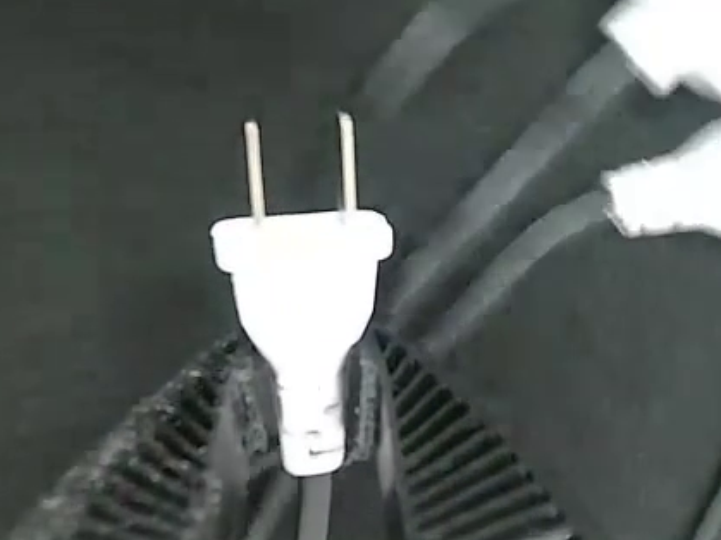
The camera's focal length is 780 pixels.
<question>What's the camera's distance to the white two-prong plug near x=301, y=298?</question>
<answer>around 11.8 cm</answer>
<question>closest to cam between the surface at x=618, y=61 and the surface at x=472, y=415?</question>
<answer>the surface at x=472, y=415</answer>
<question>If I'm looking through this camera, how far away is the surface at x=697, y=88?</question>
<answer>around 16.3 cm</answer>
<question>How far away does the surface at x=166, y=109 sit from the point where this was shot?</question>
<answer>around 13.7 cm</answer>
